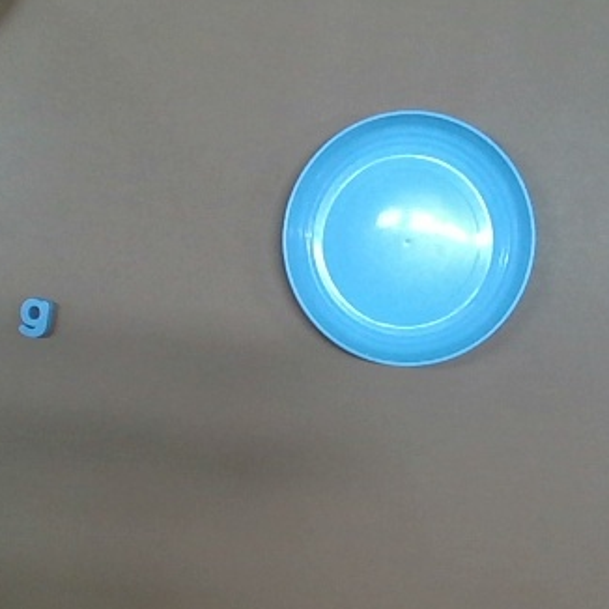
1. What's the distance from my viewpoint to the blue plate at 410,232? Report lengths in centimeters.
The depth is 58.3 cm.
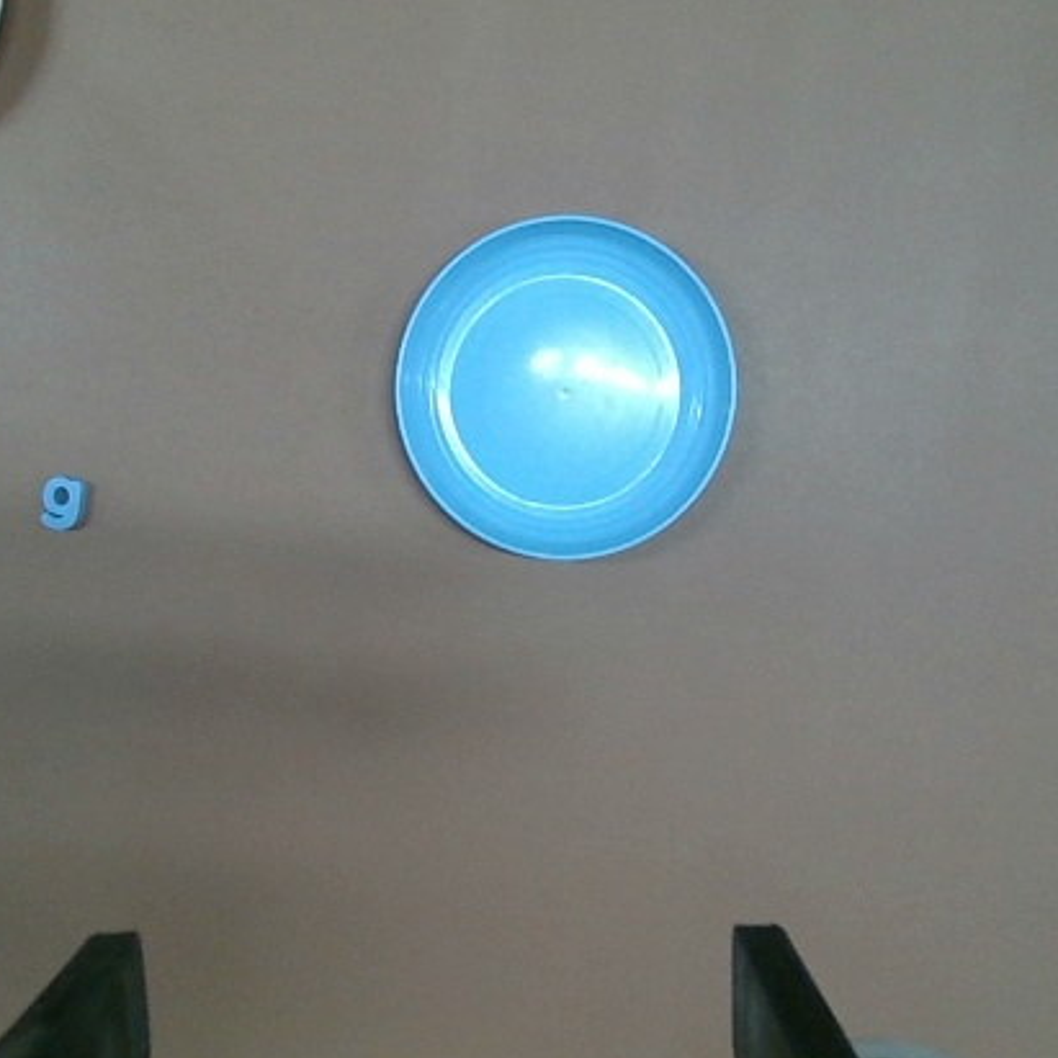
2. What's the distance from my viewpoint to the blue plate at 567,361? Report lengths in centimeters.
The depth is 59.3 cm.
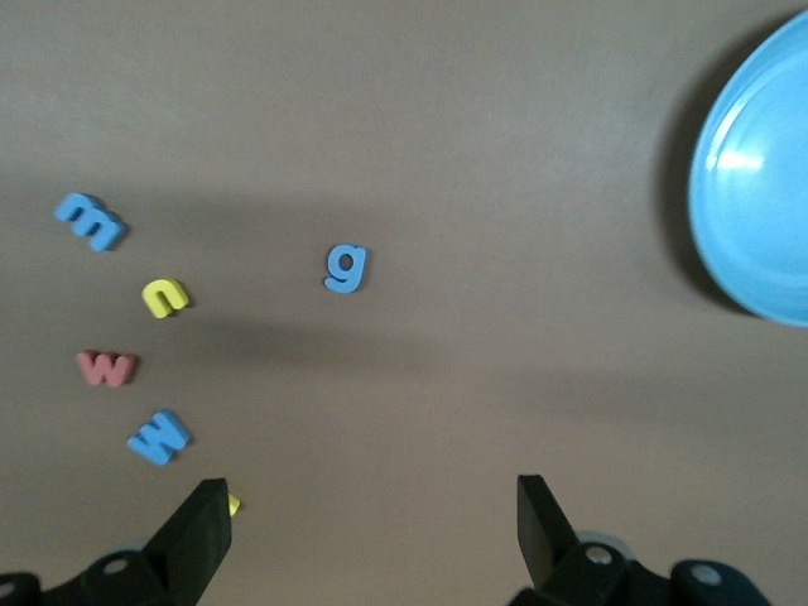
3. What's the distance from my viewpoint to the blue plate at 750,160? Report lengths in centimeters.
The depth is 31.1 cm.
